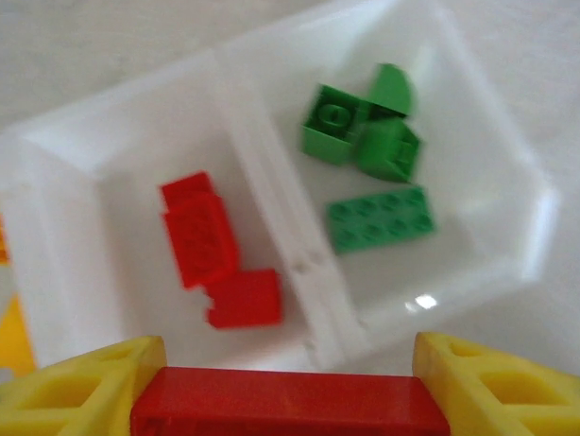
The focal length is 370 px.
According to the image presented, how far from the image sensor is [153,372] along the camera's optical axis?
0.086 m

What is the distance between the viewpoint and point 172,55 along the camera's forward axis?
0.284 meters

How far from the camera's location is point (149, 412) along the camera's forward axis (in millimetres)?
69

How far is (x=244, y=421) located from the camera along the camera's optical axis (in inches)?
2.58

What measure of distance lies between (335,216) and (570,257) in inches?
6.28

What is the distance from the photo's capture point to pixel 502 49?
277mm

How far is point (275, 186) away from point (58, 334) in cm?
12.1

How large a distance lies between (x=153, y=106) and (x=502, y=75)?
0.807ft

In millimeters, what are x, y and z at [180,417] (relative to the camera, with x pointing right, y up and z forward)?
(-20, -37, 67)

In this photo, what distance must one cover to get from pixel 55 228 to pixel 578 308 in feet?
1.030

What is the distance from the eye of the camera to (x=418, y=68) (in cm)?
22.0

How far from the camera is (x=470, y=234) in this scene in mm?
249

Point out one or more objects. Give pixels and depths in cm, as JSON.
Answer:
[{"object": "tray", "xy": [271, 191], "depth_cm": 17.7}]

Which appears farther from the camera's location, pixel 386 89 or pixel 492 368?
pixel 386 89

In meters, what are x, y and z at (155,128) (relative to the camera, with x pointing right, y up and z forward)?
(-0.083, 0.056, 0.227)

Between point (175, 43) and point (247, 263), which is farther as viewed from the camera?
point (175, 43)

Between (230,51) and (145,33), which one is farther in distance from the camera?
(145,33)

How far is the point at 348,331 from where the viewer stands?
16.5cm
